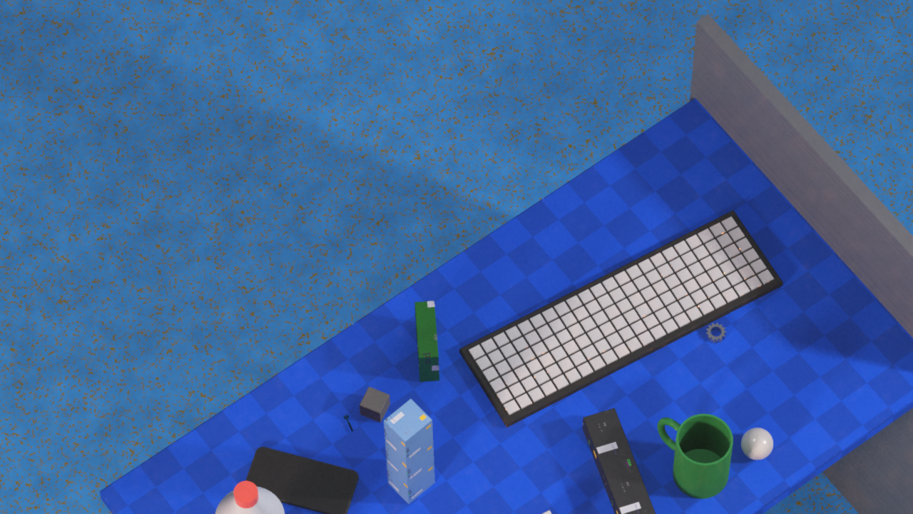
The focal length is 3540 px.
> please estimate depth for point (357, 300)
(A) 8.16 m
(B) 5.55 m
B
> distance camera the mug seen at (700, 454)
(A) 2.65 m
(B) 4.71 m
B
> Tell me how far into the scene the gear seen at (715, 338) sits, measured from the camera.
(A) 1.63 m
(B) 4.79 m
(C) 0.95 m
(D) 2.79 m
B
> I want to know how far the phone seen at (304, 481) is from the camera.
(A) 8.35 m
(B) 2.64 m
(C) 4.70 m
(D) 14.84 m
C
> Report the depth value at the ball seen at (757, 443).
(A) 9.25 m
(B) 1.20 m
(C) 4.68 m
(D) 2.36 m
C
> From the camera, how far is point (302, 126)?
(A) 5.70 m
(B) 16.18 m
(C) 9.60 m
A
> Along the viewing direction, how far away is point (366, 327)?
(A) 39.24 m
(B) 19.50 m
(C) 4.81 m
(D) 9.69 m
C
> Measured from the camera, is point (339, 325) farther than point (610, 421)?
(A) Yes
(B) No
A
